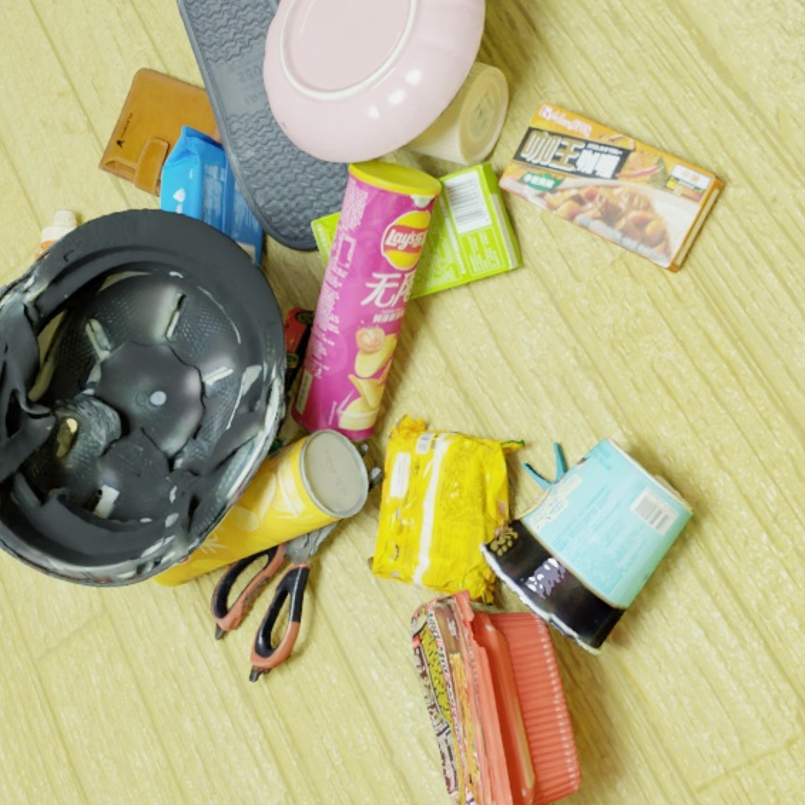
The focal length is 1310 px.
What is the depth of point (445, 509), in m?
0.974
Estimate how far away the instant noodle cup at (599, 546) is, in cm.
90.9
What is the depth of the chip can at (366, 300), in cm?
101.0
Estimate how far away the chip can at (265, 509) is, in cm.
104.2
